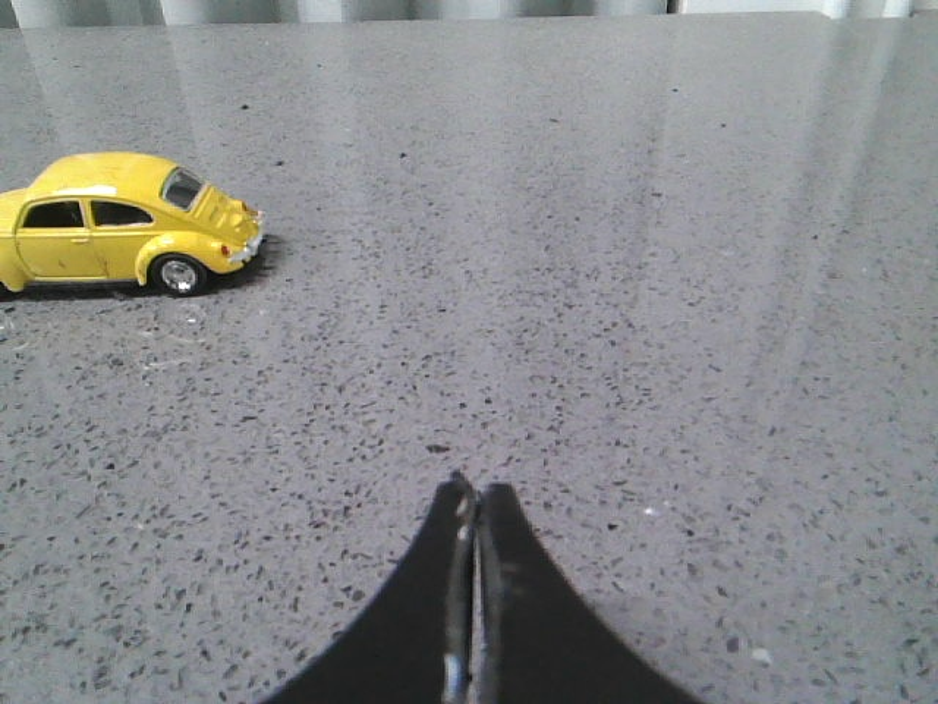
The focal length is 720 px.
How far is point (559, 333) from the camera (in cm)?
23.4
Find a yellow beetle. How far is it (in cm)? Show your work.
Location: (109, 216)
Endpoints: (130, 279), (133, 153)
Span in pixels = √((133 - 130)² + (279 - 153)²) = 126 px
Actual span ≈ 4.5 cm
Depth = focal length · actual span / span in pixels = 720 · 4.5 / 126 = 25.7 cm
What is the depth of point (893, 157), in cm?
34.6
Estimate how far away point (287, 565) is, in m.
0.163
